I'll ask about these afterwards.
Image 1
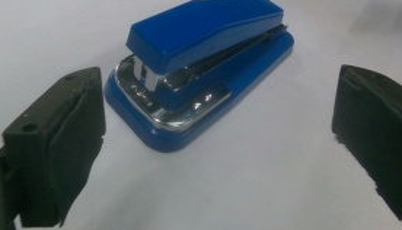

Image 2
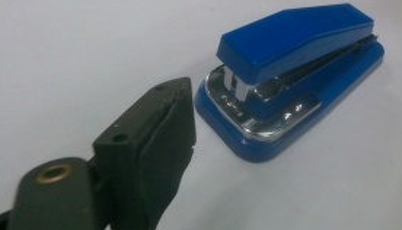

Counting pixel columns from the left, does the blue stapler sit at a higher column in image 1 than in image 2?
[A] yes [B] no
[B] no
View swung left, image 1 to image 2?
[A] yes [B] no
[A] yes
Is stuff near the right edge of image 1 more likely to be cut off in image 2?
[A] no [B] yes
[B] yes
